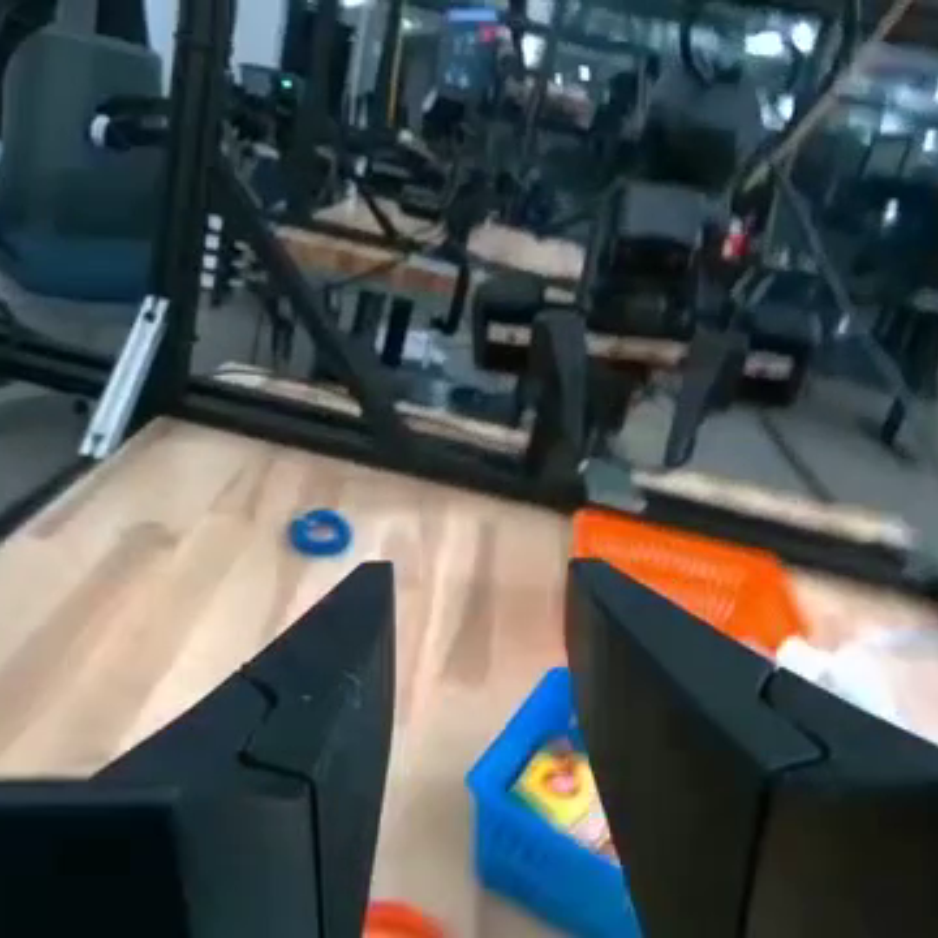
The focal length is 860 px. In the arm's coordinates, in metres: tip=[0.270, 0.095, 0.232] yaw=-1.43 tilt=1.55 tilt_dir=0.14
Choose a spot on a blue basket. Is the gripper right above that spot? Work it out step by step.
Blue basket: pixel (558, 876)
Spot straight below the gripper: below the picture
Error right in the picture ≈ 0.081 m
Error up in the picture ≈ 0.165 m
Picture right, in the arm's axes = (cos(yaw), sin(yaw)) = (cos(-1.43), sin(-1.43)) = (0.140, -0.990)
Picture up, in the arm's axes = (-sin(yaw), cos(yaw)) = (0.990, 0.140)
Move = error right × picture right + error up × picture up = 0.081 × (0.140, -0.990) + 0.165 × (0.990, 0.140) = (0.175, -0.057) m
Goal = tip + move = (0.270, 0.095) + (0.175, -0.057) = (0.445, 0.038) m
Distance to move = √(0.175² + (-0.057)²) = 0.184 m
Lined up (within 0.02 m)? 0.184 ≥ 0.02, so no
